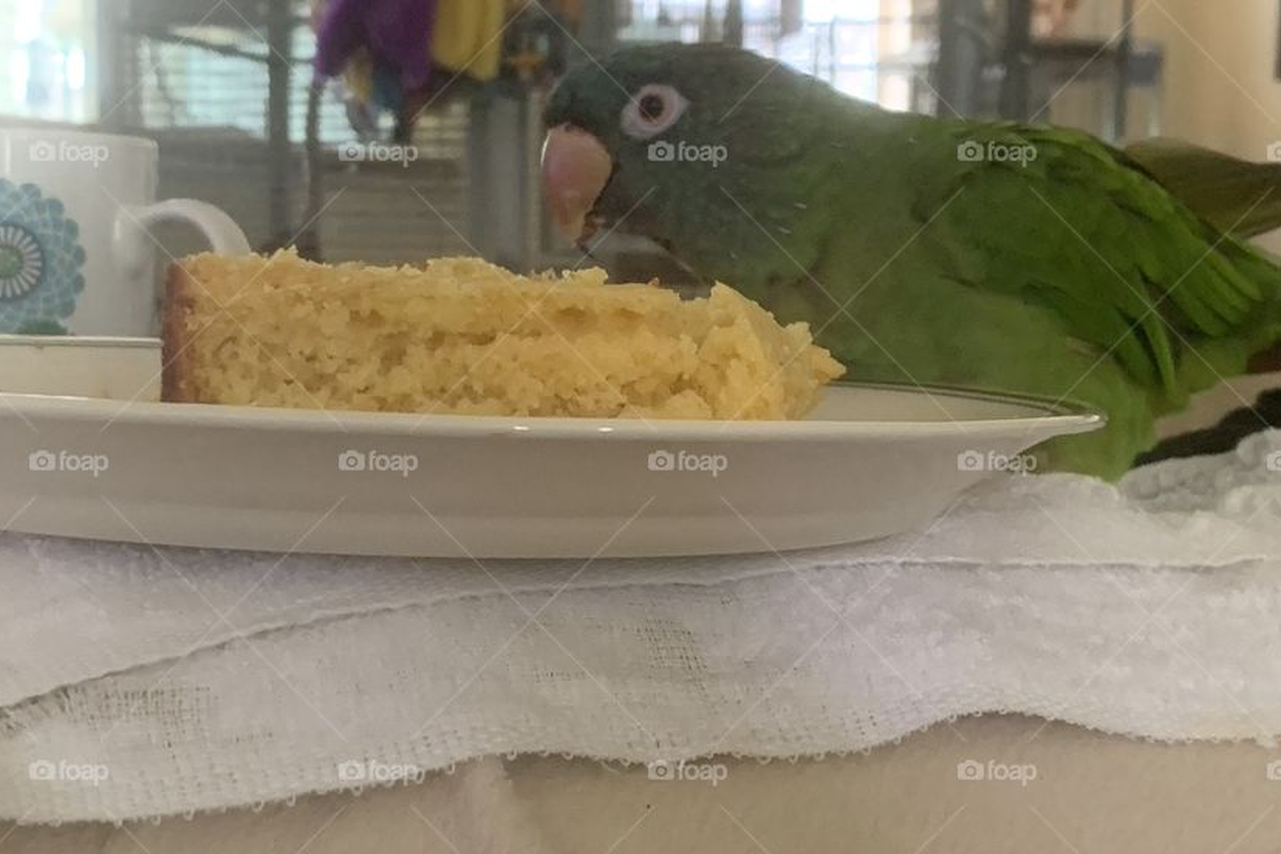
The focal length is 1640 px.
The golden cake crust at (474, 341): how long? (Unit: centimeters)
It measures roughly 10.9 cm.
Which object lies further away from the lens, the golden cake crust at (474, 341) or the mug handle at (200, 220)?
It would be the mug handle.
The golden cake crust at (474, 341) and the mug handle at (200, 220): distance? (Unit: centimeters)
Best guess: 14.7 cm.
